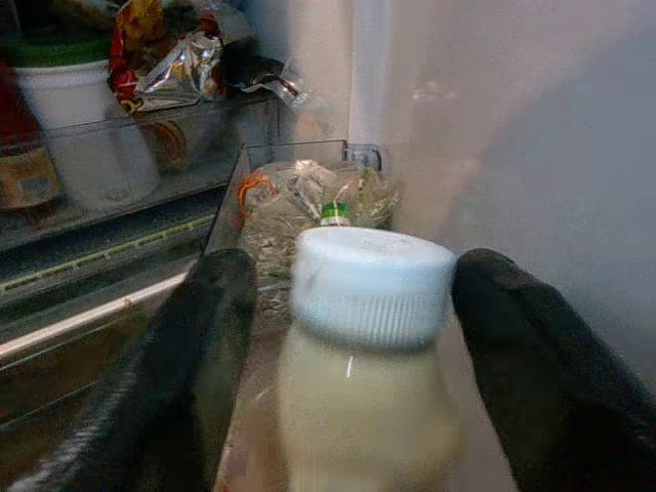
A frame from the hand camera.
Can you estimate how wide the white ribbed cap near x=368, y=297 actually is (centimetres)? It's about 3.4 centimeters across.
I need to know which is nearer the camera, the white tub near x=87, y=137 or the white ribbed cap near x=368, y=297. It looks like the white ribbed cap is nearer.
